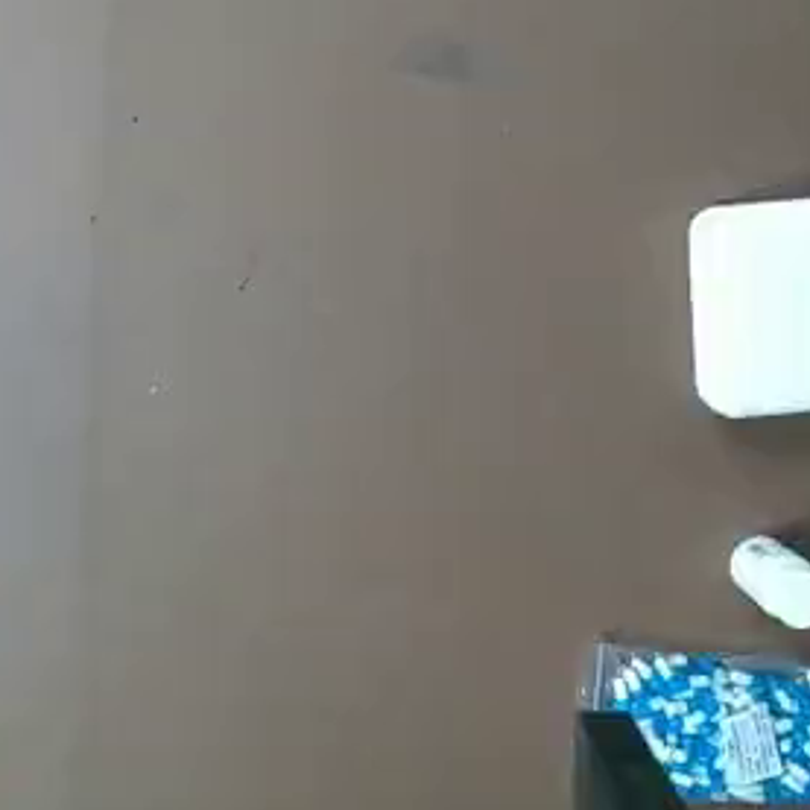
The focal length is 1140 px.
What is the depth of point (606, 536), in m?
0.617
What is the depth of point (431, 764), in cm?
63.0
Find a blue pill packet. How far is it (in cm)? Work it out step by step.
Location: (738, 726)
Endpoints: (703, 803), (715, 654)
Size in the image = √((715 - 703)² + (803 - 654)²) = 149 px
True size ≈ 8.3 cm
Distance from the camera = focal length · true size / size in the image = 1140 · 8.3 / 149 = 63.5 cm
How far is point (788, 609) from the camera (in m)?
0.574
